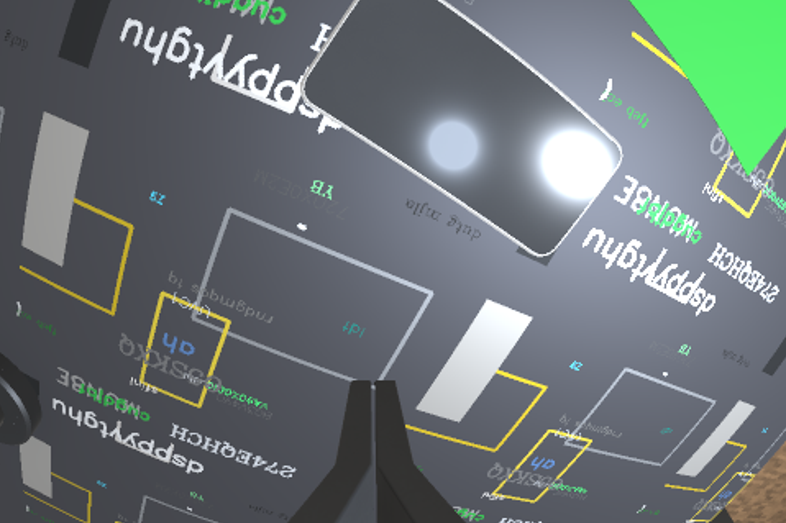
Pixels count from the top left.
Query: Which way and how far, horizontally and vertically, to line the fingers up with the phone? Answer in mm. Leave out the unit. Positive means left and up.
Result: (-43, 55)
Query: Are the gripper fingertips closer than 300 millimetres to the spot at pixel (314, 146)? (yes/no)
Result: Yes.
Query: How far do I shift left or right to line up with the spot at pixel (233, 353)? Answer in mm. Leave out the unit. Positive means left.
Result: 83
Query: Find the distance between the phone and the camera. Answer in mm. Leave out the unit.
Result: 224
